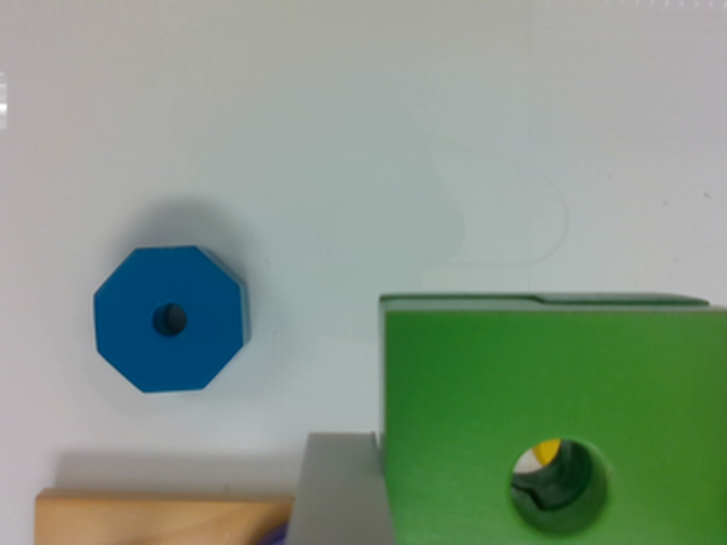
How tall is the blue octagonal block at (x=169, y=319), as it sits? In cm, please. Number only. 2.8
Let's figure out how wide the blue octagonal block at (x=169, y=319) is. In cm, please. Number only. 7.0
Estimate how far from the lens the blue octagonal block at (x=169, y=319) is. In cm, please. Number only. 35.3
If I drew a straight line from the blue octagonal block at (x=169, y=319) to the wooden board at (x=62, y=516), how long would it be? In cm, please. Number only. 10.9
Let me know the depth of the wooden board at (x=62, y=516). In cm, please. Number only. 34.6
